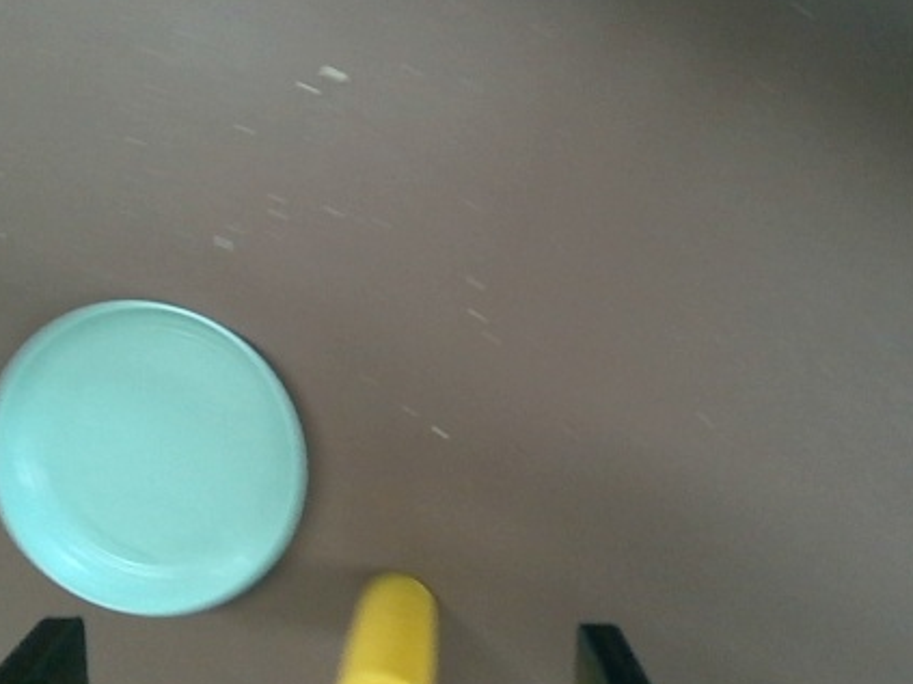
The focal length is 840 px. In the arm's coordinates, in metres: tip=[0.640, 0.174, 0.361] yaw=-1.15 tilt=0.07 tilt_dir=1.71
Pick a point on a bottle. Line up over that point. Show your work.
Bottle: at (389, 674)
Spot straight below the gripper: (409, 378)
Offset right in the picture ≈ -0.006 m
Offset up in the picture ≈ -0.131 m
Picture right, in the arm's axes = (cos(yaw), sin(yaw)) = (cos(-1.15), sin(-1.15)) = (0.408, -0.913)
Picture up, in the arm's axes = (-sin(yaw), cos(yaw)) = (0.913, 0.408)
Move = offset right × picture right + offset up × picture up = -0.006 × (0.408, -0.913) + (-0.131) × (0.913, 0.408) = (-0.122, -0.048) m
New position = tip + move = (0.640, 0.174) + (-0.122, -0.048) = (0.518, 0.126) m
Distance to move = √((-0.122)² + (-0.048)²) = 0.131 m
Already lined up (within 0.02 m)? 0.131 ≥ 0.02, so no
